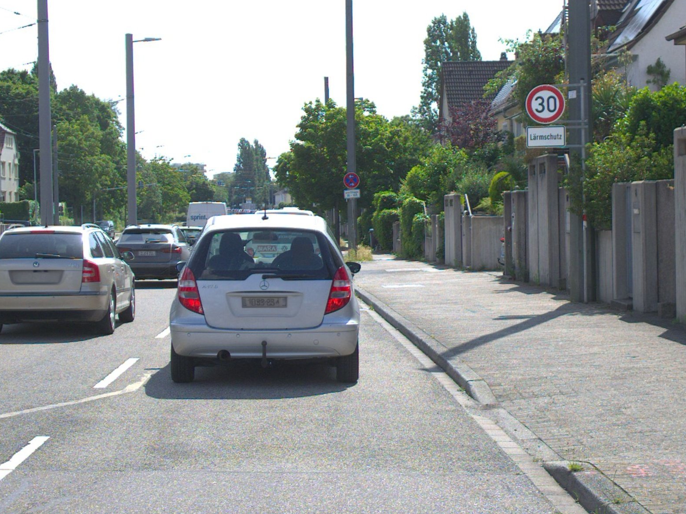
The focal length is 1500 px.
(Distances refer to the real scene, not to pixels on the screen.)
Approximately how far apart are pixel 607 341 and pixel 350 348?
4533 millimetres

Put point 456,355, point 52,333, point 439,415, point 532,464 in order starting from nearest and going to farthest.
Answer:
1. point 532,464
2. point 439,415
3. point 456,355
4. point 52,333

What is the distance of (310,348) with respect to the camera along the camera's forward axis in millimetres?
13108

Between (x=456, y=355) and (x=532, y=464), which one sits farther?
(x=456, y=355)

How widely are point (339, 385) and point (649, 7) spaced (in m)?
34.4

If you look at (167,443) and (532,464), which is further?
(167,443)

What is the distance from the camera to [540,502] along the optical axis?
27.0 feet

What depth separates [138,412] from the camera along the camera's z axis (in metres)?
11.9

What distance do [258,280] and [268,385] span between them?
3.76ft

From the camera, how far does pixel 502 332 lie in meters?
18.6

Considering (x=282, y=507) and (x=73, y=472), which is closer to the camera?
(x=282, y=507)

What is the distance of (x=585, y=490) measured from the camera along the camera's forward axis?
8404 millimetres

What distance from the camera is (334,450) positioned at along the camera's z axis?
32.8ft

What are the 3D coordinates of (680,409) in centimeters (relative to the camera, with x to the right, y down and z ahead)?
(256, 115, 1143)

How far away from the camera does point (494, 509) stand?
8.08 metres

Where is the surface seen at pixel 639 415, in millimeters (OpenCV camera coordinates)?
(2211, 1174, 11266)

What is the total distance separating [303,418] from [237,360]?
6.58ft

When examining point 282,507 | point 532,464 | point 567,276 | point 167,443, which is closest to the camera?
point 282,507

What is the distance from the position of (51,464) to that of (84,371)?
563 cm

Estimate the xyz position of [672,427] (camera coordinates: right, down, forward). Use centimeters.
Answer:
(231, 119, 1060)

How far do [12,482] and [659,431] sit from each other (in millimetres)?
4463

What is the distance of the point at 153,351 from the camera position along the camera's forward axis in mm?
17108

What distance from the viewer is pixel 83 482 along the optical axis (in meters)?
8.72
